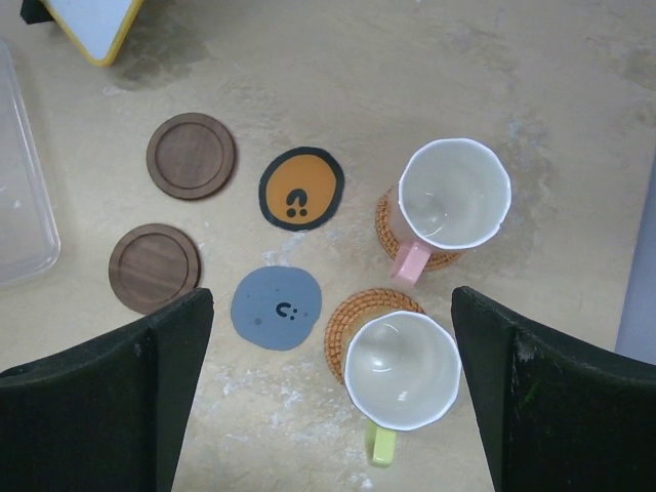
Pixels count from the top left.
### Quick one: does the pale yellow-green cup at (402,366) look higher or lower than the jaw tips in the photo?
lower

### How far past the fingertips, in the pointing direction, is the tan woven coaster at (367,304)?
12.6 centimetres

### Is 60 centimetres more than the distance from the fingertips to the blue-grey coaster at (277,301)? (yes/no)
yes

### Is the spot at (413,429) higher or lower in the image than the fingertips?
lower

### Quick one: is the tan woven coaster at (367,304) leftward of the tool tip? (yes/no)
no

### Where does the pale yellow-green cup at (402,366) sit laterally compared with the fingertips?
right by 6.5 centimetres

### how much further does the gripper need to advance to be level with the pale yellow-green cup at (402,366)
7.1 centimetres

